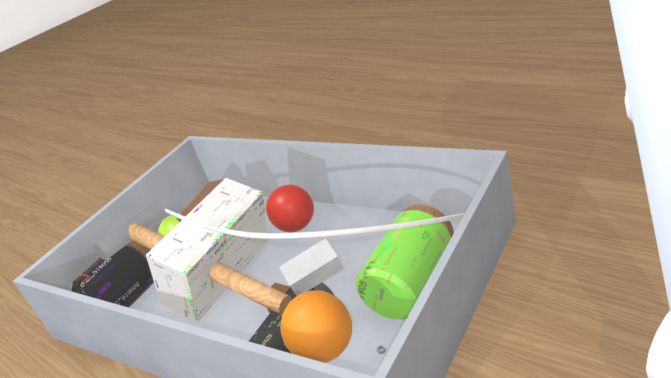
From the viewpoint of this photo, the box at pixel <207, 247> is 76.4 centimetres away.
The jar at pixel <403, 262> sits 74.1 centimetres from the camera.
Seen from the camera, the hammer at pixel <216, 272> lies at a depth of 77.7 centimetres.
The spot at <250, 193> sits 84.0 centimetres from the camera.
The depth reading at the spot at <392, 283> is 72.8 centimetres.
